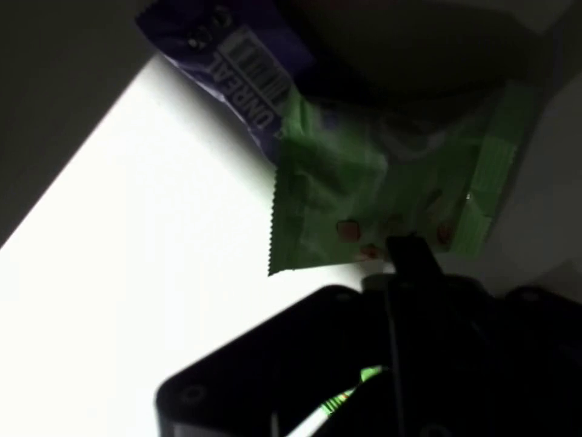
The purple sachet at (234, 67) is at a depth of 154 mm.
From the lens, the green sachet at (344, 201) is about 171 mm away.
The actual distance between the spot at (5, 152) and the purple sachet at (234, 67) is close to 108 mm.
Relative to the camera, the spot at (456, 96) sits at a depth of 167 mm.
Straight-line distance, the spot at (31, 398) to the green sachet at (344, 201): 243 mm.
The distance from the camera to the spot at (224, 39) is 150 mm.
The spot at (31, 398) has a depth from the camera of 286 mm.
